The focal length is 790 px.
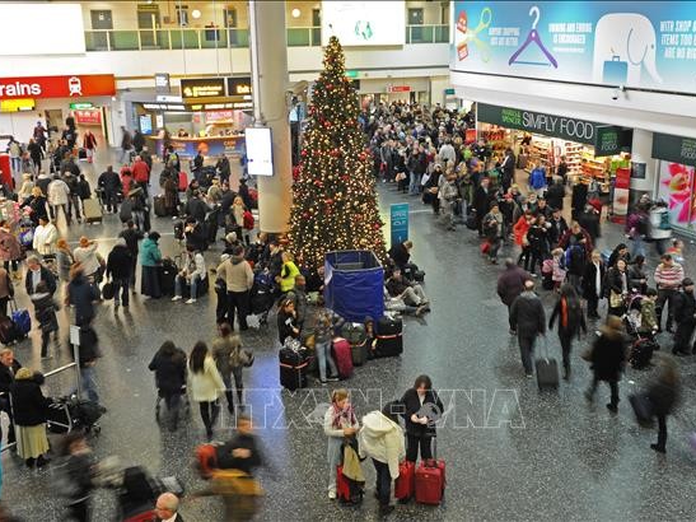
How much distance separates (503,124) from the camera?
964 inches

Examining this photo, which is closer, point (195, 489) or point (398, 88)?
point (195, 489)

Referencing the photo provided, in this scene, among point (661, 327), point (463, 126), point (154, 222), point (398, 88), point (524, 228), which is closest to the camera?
point (661, 327)

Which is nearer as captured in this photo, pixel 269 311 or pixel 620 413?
pixel 620 413

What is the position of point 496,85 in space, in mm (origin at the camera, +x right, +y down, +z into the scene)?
(4615, -5423, 24298)

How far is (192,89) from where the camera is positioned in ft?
74.5

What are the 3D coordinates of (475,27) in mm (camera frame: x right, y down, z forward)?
(4165, -7640, 25671)

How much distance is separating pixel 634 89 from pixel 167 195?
38.2 feet

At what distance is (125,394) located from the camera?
407 inches

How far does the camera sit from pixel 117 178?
2103 centimetres

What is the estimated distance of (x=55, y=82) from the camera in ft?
91.4

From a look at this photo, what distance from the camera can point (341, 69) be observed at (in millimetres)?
13548

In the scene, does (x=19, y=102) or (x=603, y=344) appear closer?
(x=603, y=344)

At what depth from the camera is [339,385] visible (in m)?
10.5

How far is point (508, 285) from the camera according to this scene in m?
11.6

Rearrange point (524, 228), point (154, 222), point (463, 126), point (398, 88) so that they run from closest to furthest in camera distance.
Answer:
point (524, 228) → point (154, 222) → point (463, 126) → point (398, 88)

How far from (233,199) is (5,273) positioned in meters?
6.15

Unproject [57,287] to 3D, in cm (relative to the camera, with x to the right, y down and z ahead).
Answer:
(-528, 47, 1450)

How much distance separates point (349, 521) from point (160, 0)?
95.9 feet

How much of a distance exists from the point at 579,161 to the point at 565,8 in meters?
5.05

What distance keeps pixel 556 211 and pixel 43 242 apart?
32.1ft

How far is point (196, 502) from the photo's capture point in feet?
25.9

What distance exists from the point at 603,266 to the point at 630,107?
7.03m
